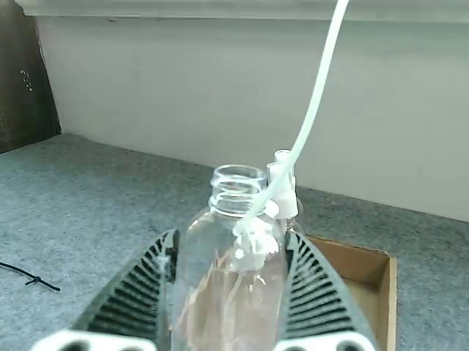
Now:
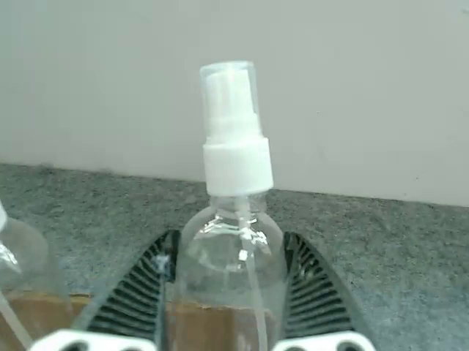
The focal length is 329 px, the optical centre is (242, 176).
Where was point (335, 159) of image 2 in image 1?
[435, 191]
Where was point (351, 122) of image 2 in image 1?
[448, 167]
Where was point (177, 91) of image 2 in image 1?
[333, 138]
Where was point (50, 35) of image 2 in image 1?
[266, 102]
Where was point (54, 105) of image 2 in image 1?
[257, 139]
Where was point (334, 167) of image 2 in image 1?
[434, 196]
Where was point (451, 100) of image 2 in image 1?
out of view
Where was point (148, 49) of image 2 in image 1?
[321, 113]
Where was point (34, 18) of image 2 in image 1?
[260, 92]
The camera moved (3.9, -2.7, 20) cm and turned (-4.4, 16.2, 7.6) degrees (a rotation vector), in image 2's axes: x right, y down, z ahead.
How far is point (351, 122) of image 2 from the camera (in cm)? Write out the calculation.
Same point in image 1: (448, 167)
Lens distortion: small
Corrected for the turn = (448, 167) rotated by (4.4, -16.2, -7.6) degrees = (332, 126)
Parallax in x = 332 − 351 = -19 px
Pixels from centre = 332 − 242 = 90 px
Depth = (focal length × move right − pixels from centre × move ahead) / parallax = (329 × 3.9 − 90 × 20) / (-19) = (1283.1 − 1800) / (-19) = -516.9 / (-19) = 27.2 cm
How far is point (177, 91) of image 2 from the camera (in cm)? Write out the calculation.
Same point in image 1: (333, 138)
Lens distortion: small
Corrected for the turn = (333, 138) rotated by (4.4, -16.2, -7.6) degrees = (231, 108)
Parallax in x = 231 − 177 = 54 px
Pixels from centre = 231 − 242 = -11 px
Depth = (focal length × move right − pixels from centre × move ahead) / parallax = (329 × 3.9 − (-11) × 20) / 54 = (1283.1 − (-220)) / 54 = 1503.1 / 54 = 27.8 cm
